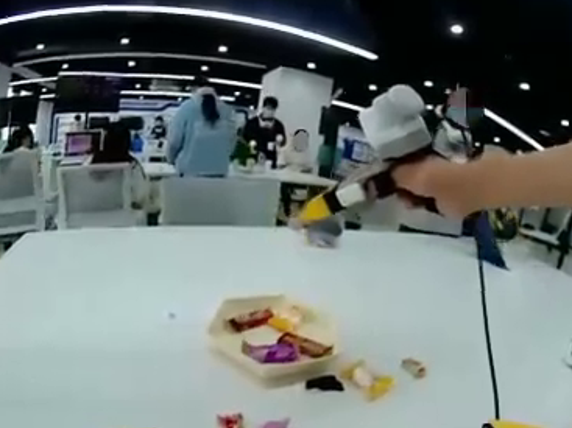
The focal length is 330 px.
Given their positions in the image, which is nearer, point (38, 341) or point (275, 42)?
point (38, 341)

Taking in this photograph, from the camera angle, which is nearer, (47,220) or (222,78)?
(47,220)

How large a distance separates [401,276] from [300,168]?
354.9cm

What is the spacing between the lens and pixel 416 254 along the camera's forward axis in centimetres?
112.7

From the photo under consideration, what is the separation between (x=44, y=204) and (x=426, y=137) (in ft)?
7.344

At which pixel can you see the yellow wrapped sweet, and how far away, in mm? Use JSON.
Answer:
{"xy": [287, 316], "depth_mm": 562}

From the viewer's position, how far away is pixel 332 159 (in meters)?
4.310

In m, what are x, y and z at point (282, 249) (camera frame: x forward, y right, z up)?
(0.970, -0.009, -0.105)

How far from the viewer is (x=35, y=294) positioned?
0.510 meters

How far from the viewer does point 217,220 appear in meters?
1.255

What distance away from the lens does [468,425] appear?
1.052ft

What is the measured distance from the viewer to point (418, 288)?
799 millimetres

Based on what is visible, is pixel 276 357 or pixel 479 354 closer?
pixel 276 357

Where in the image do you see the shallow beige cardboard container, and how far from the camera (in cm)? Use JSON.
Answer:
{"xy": [229, 352], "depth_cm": 42.7}

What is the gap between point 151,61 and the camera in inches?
224.69

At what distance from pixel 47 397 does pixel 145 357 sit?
0.530 ft

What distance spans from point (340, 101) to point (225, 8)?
2.987 m

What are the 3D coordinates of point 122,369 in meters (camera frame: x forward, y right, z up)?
(0.371, -0.228, -0.197)

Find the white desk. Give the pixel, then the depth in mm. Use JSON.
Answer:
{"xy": [44, 358], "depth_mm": 351}

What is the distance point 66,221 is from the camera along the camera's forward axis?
161.6 centimetres
